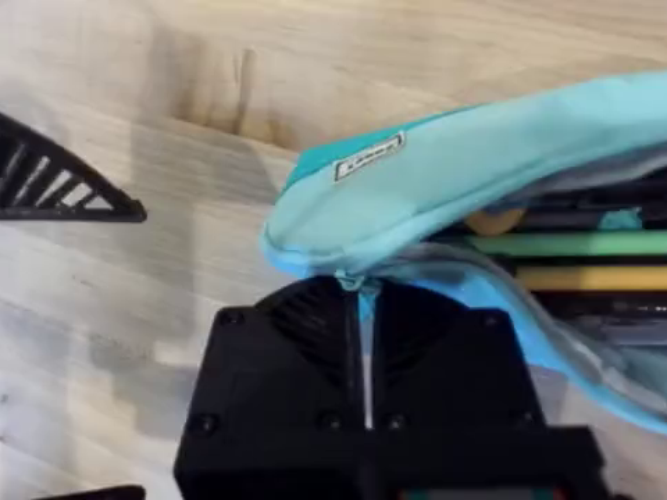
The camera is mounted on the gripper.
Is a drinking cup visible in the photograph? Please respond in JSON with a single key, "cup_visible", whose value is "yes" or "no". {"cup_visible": "no"}
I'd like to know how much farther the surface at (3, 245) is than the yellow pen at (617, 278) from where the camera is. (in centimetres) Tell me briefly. Something like 12.0 cm.
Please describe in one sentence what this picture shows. The picture shows a black gripper at the edge of an open light blue fabric pouch that holds several pen-like items, including a green one and a yellow-orange one, on a pale wooden surface.
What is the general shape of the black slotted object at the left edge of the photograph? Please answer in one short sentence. It is roughly triangular, tapering towards a tip on its right.
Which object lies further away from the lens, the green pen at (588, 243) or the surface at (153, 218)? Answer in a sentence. The surface at (153, 218), it's more distant.
